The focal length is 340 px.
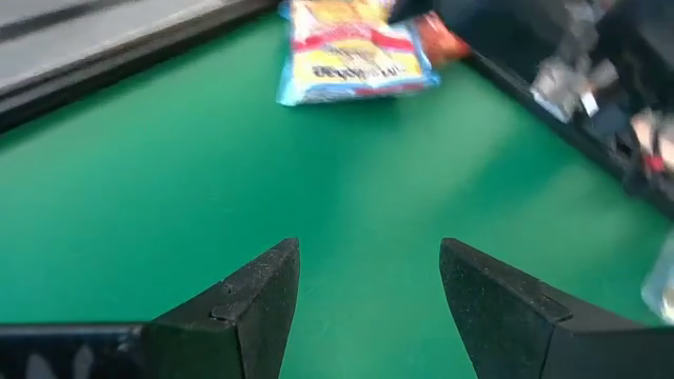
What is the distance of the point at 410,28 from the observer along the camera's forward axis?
0.337 metres

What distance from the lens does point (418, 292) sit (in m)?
0.257

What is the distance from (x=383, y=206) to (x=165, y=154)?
0.565 ft

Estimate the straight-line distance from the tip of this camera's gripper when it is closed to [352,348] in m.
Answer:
0.140

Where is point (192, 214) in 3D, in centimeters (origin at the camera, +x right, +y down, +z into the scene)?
(-10.1, 1.5, 23.3)

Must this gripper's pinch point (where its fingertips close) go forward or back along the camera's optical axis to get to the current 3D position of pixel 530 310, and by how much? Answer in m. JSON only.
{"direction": "back", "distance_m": 0.047}

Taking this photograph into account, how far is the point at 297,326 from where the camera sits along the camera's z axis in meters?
0.219

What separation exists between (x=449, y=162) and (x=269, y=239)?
193 millimetres

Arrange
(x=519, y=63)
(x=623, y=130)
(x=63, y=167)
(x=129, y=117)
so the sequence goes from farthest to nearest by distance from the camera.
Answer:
(x=623, y=130) → (x=129, y=117) → (x=63, y=167) → (x=519, y=63)

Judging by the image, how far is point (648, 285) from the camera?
1.102ft

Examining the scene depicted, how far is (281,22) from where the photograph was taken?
36.0 cm

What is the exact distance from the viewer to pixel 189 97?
0.278m

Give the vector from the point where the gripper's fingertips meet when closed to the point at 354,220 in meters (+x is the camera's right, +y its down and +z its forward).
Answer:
(0.001, 0.003, 0.160)

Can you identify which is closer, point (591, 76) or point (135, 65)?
point (135, 65)

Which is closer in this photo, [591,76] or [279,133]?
[279,133]

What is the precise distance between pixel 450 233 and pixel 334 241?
4.15 inches

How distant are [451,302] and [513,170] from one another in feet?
1.008

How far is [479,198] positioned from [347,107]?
0.153 m

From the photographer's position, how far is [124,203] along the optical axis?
0.731 ft

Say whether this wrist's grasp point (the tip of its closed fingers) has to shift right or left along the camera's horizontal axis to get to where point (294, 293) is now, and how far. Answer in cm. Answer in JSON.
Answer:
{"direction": "left", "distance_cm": 2.3}

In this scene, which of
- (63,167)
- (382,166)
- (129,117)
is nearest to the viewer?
(63,167)

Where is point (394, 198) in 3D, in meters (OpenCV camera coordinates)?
(0.046, 0.005, 0.292)

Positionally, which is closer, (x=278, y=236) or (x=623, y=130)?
(x=278, y=236)

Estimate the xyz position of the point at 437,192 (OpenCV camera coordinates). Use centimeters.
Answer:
(8.9, -0.1, 31.1)

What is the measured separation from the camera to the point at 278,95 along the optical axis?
30.9cm

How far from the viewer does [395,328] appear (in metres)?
0.238

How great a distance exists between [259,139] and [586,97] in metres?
0.397
